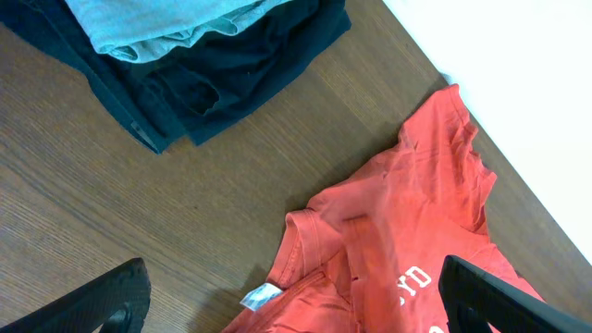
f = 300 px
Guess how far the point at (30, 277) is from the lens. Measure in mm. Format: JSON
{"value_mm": 247}
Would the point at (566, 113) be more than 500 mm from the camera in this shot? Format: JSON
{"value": false}
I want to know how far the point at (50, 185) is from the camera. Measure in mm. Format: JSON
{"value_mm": 252}
